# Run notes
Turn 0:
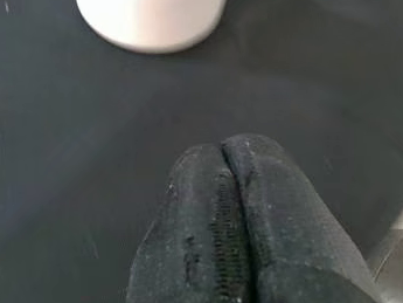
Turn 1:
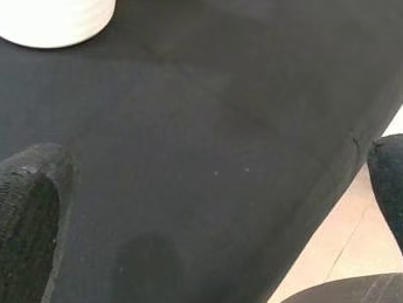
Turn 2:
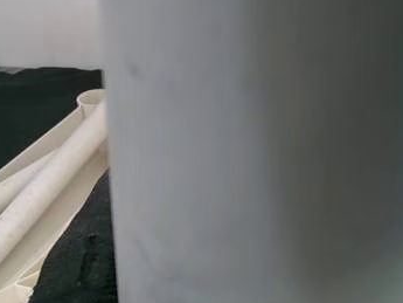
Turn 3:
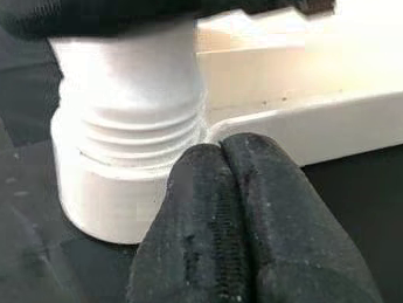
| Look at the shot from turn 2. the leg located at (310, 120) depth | 5.4 centimeters |
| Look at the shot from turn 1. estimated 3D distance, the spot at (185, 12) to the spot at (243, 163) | 9.1 centimeters |
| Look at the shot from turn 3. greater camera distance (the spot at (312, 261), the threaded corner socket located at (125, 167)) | the threaded corner socket located at (125, 167) |
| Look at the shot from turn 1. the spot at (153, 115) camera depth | 20.9 centimeters |
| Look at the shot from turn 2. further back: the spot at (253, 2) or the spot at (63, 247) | the spot at (63, 247) |
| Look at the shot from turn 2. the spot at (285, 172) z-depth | 5.7 centimeters |
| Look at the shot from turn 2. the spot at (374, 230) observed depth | 6.0 centimeters |
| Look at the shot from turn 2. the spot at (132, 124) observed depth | 6.5 centimeters |
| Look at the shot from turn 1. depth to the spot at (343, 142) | 22.7 centimeters |
